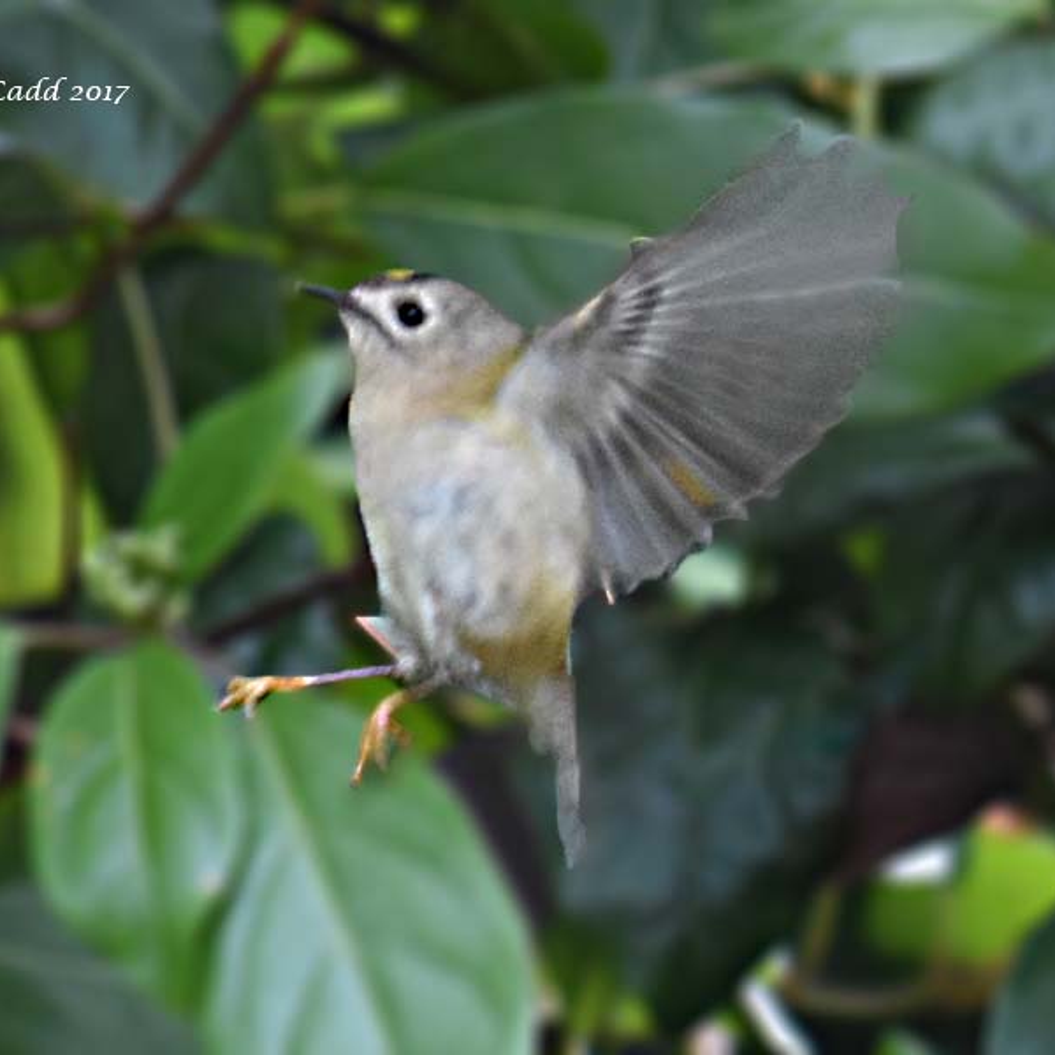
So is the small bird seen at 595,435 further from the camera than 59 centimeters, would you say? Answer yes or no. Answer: No.
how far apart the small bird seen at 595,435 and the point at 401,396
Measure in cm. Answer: 3.8 centimeters.
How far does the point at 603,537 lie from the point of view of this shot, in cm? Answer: 37.9 centimeters.
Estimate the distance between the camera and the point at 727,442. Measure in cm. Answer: 37.1 centimeters.
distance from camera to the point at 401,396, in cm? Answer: 35.0 centimeters.
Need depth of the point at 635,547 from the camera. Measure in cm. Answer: 37.9 centimeters.
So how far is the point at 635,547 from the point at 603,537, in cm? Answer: 0.4 centimeters.
